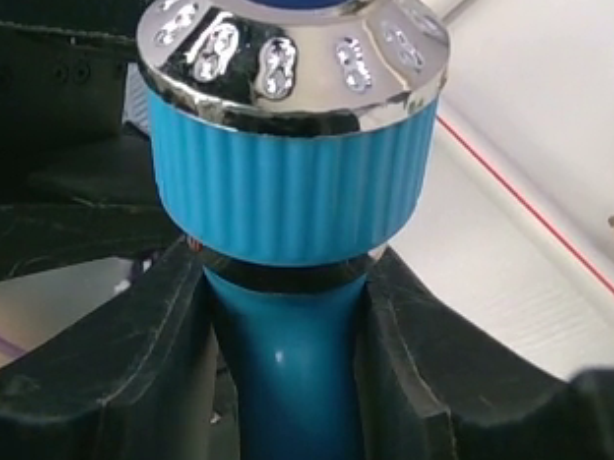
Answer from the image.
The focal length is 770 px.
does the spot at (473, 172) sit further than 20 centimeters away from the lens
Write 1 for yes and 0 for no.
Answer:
1
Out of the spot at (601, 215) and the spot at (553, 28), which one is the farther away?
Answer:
The spot at (553, 28) is the more distant one.
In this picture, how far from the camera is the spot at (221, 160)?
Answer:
Its depth is about 8.8 centimeters.
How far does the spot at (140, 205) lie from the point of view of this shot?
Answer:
16.4 centimeters, roughly.
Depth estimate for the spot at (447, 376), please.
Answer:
Around 8.1 centimeters.
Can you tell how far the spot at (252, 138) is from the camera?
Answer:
Estimated at 8.4 centimeters.
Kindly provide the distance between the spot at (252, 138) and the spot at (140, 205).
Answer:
The distance is about 8.4 centimeters.
